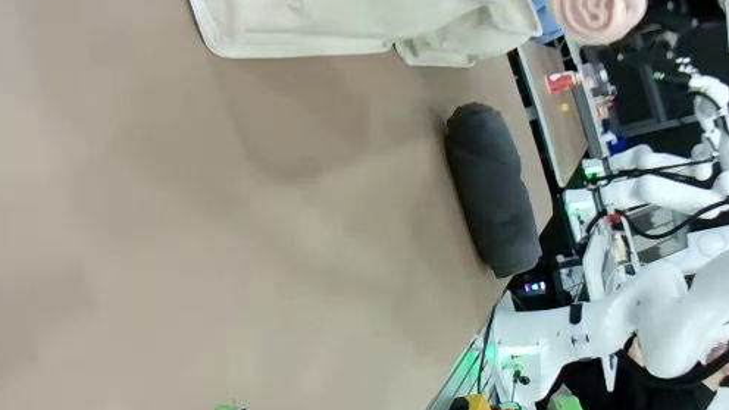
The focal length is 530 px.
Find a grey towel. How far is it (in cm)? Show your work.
Pixel: (494, 187)
Opposite edges: (466, 105), (518, 274)
Span in pixels = √((518 - 466)² + (274 - 105)²) = 177 px
Real span ≈ 21.2 cm
Distance = focal length × real span / span in pixels = 530 × 21.2 / 177 = 63.5 cm
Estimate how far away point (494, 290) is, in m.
0.688
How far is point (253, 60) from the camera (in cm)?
34.8
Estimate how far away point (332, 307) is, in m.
0.378
